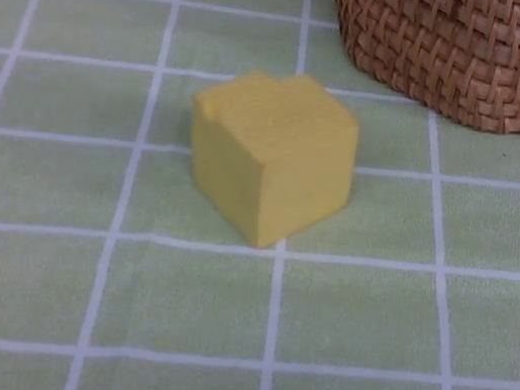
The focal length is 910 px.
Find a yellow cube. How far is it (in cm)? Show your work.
Location: (272, 129)
Edges: (239, 77), (311, 223)
Span in pixels = √((311 - 239)² + (223 - 77)²) = 163 px
Actual span ≈ 4.8 cm
Distance = focal length × actual span / span in pixels = 910 × 4.8 / 163 = 26.8 cm
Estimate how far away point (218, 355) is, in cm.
24.5
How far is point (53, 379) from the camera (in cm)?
23.2
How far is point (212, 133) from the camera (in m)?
0.26
